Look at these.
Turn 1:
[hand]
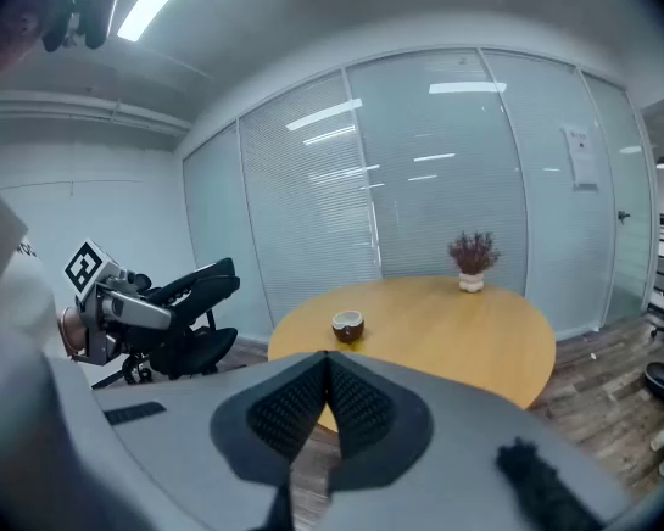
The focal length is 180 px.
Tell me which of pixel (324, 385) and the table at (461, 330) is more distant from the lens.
table at (461, 330)

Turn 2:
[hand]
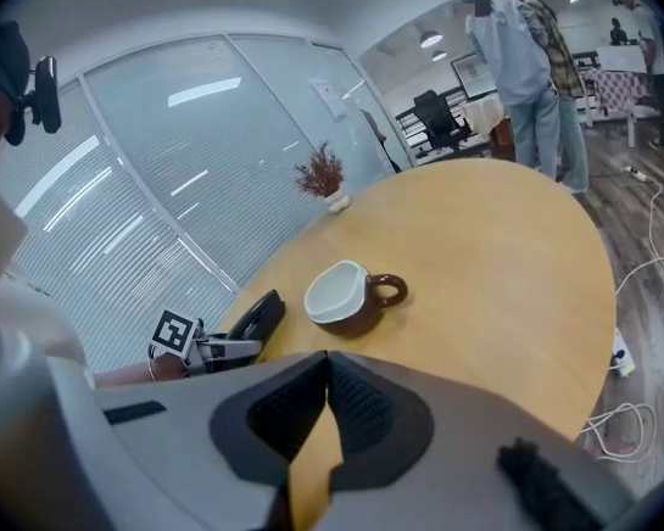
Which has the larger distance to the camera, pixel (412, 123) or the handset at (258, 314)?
pixel (412, 123)

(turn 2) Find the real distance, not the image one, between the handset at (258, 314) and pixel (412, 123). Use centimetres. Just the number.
338.7

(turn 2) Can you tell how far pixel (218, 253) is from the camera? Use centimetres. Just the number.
78.4

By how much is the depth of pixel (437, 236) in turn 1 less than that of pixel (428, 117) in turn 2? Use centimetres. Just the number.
78.9

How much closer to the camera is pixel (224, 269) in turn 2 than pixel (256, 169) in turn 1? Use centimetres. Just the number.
56.6

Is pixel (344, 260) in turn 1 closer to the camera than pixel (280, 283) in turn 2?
no

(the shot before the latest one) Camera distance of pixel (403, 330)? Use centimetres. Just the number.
51.6

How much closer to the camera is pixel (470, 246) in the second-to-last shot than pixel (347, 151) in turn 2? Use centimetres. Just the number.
84.8

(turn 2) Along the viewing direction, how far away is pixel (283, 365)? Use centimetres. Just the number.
8.6

